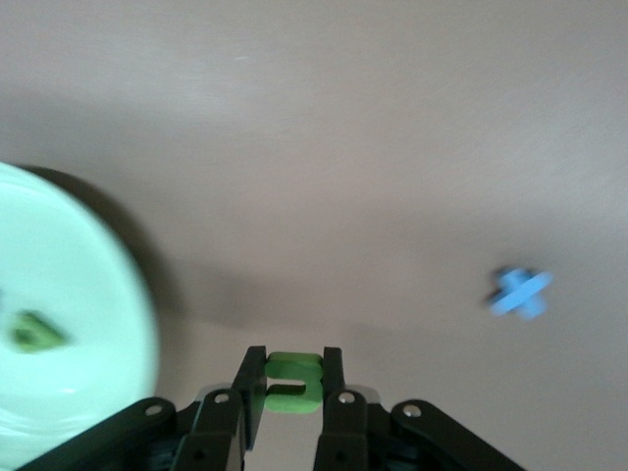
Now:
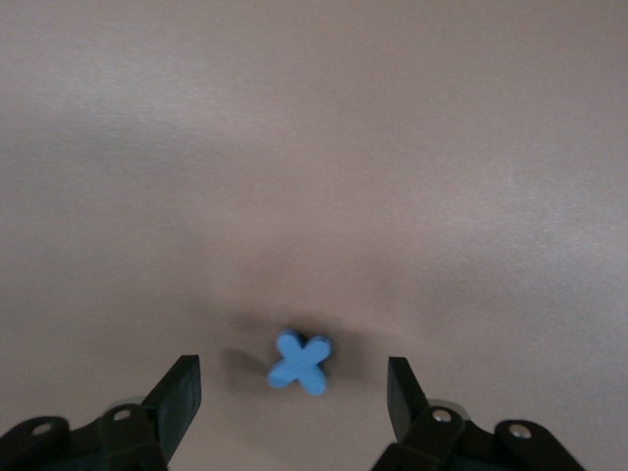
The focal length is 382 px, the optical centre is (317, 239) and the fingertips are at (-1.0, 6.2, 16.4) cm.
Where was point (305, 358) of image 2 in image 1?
[528, 288]
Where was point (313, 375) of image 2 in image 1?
[535, 300]
